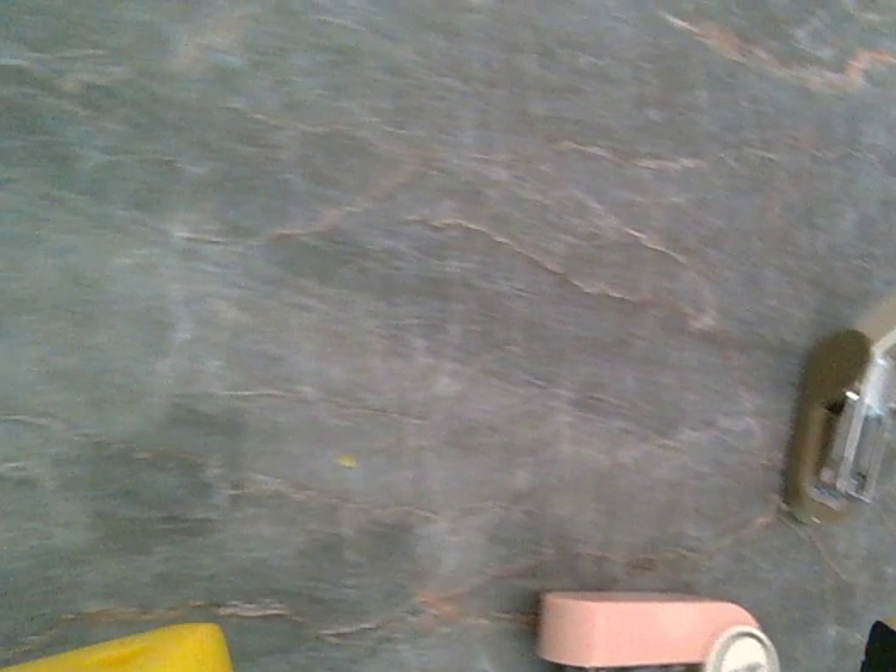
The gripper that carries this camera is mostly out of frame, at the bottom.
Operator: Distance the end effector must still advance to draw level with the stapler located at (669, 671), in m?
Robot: 0.060 metres
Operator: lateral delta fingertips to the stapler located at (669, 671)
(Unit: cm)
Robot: right 3.4 centimetres
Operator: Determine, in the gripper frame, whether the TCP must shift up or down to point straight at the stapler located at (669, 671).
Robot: down
